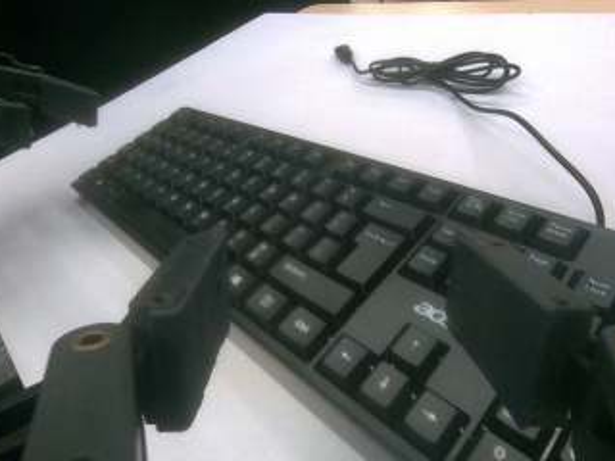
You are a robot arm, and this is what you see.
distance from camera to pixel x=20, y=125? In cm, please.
About 21.8 cm.

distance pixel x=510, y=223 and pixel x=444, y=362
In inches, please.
Roughly 2.9 in.

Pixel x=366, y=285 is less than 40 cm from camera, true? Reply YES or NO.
YES

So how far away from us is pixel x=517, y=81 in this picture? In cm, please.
It's 31.5 cm away.

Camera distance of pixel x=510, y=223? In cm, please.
Around 18.8 cm.

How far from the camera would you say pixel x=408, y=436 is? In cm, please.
13.9 cm from the camera.

